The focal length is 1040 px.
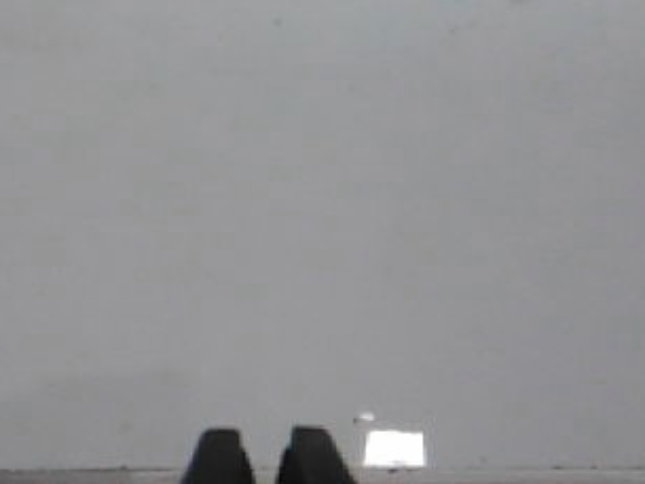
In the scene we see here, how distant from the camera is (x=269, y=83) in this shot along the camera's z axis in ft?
0.54

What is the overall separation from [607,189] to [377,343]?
46 mm

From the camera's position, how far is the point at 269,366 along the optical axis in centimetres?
16.2

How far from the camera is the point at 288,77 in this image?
16.6 cm

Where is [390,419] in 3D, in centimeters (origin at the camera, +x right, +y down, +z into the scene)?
(1.0, 2.8, 16.4)

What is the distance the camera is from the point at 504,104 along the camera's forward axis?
0.17 m

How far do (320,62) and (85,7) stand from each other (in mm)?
38

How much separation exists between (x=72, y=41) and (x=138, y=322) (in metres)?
0.04

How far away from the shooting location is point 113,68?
0.16m

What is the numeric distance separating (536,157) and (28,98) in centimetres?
8.2

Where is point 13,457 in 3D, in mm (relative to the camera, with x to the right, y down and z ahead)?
(-46, 32, 154)

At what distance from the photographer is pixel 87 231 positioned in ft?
0.52

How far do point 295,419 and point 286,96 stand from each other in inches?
2.00

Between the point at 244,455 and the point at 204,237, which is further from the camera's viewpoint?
the point at 204,237

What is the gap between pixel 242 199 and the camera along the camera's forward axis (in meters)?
0.16

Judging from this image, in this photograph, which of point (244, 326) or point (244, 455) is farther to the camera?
point (244, 326)

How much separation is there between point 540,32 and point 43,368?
0.10 metres

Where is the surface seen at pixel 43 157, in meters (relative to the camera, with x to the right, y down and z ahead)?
(-0.043, -0.013, 0.159)

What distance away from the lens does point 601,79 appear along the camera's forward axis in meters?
0.17

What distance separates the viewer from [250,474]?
10.2cm
